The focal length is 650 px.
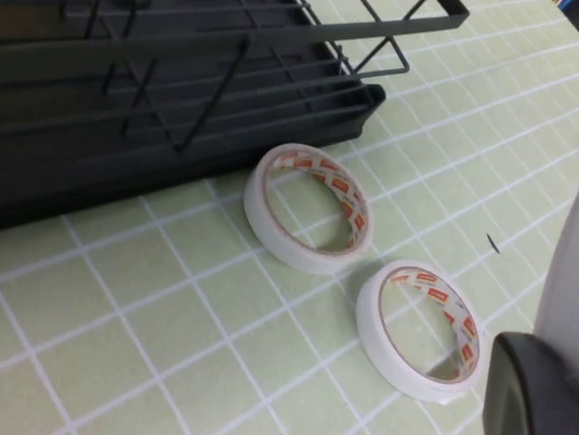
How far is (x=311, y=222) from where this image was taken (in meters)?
0.448

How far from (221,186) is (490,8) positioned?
1.717 feet

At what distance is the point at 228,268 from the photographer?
1.289 feet

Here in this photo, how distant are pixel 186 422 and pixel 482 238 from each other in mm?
304

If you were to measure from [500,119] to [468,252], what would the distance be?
203 millimetres

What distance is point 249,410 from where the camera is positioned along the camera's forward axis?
1.147 ft

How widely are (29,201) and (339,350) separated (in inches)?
7.75

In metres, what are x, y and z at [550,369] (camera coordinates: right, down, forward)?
(0.038, 0.022, 0.096)

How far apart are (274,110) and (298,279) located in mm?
119

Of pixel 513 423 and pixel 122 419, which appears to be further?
pixel 122 419

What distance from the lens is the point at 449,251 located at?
0.504 meters

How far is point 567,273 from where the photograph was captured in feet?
0.335

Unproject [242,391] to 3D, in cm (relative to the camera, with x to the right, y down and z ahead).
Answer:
(-2.5, 9.4, 35.4)

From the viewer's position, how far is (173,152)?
1.252ft

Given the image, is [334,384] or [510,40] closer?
[334,384]

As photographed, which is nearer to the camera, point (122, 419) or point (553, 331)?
point (553, 331)

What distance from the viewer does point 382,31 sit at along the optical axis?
38.4 centimetres

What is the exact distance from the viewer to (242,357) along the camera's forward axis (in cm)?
36.5

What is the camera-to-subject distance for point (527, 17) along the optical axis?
32.90 inches

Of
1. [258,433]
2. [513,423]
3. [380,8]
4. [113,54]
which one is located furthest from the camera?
[380,8]

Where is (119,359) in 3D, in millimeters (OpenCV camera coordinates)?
(-85, 72, 330)

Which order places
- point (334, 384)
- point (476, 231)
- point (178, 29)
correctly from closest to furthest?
1. point (334, 384)
2. point (178, 29)
3. point (476, 231)

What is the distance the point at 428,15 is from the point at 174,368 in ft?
1.674
